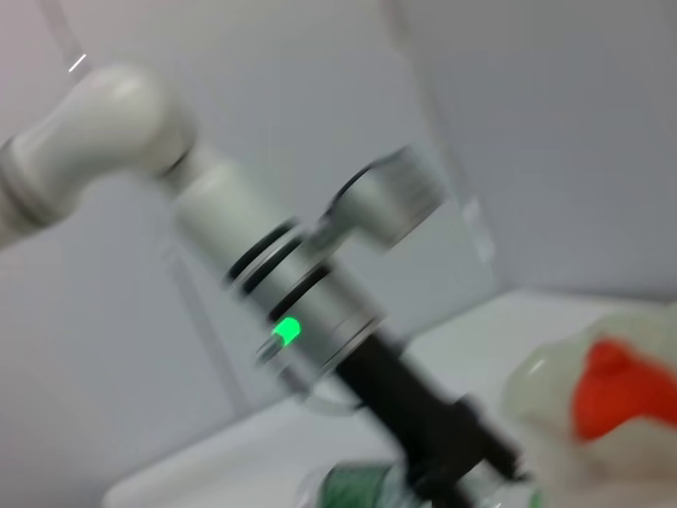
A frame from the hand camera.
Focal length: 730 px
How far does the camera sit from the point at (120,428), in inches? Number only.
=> 34.5
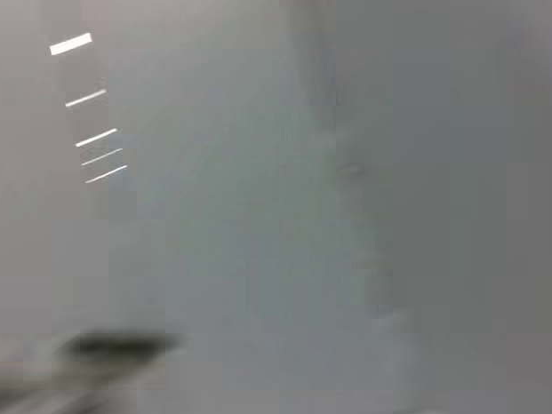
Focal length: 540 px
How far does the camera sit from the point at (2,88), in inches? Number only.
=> 31.4
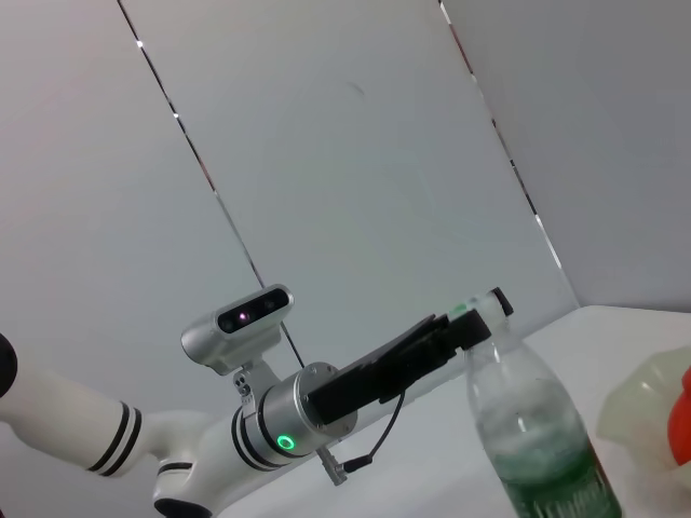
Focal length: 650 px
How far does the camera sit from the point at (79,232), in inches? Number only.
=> 32.4
